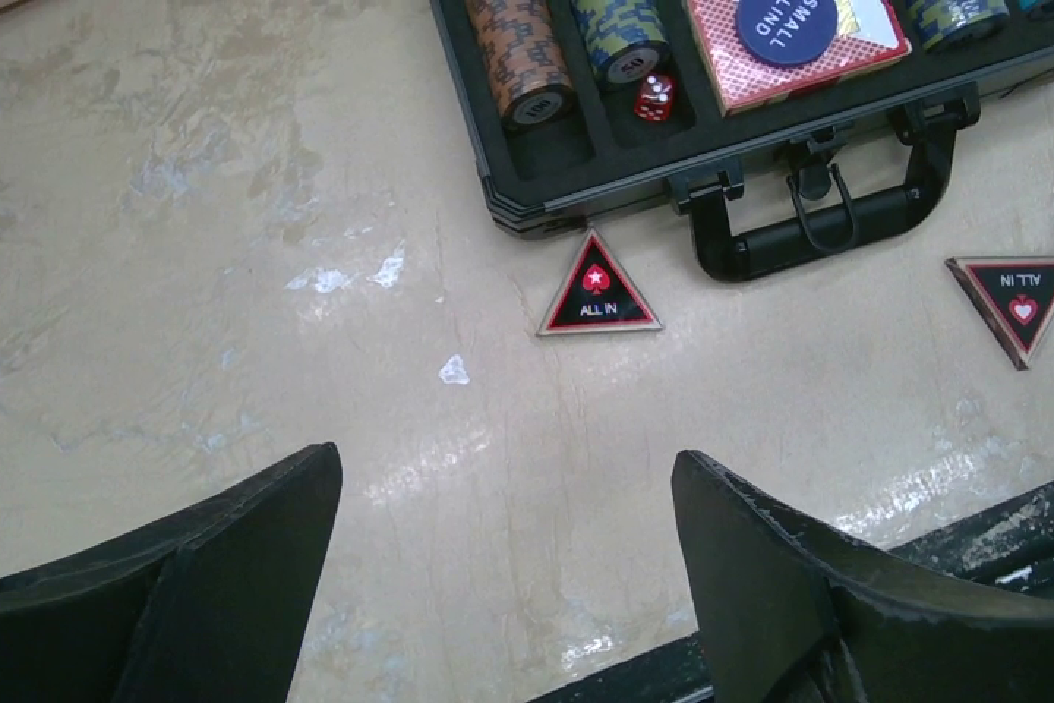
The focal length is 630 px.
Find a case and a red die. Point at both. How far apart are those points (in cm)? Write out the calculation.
Case: pixel (599, 161), depth ~ 31.0 cm
Red die: pixel (655, 95), depth ~ 31.5 cm
Gap in the image plane ~ 4.5 cm
Depth gap = 31.5 - 31.0 = 0.5 cm
Distance = sqrt(gap in the image plane**2 + depth gap**2) = sqrt(4.5**2 + 0.5**2) = 4.5 cm
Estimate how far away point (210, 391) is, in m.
0.36
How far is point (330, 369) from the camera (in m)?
0.36
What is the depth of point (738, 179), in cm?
30.8
